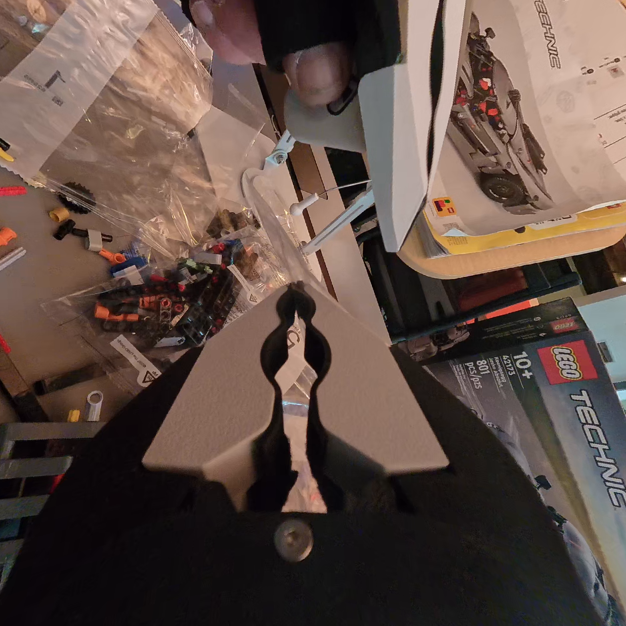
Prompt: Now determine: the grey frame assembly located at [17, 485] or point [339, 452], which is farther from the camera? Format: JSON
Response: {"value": "grey frame assembly located at [17, 485]"}

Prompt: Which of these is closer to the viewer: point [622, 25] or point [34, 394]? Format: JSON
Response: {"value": "point [34, 394]"}

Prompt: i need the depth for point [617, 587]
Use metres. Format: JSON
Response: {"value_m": 0.34}

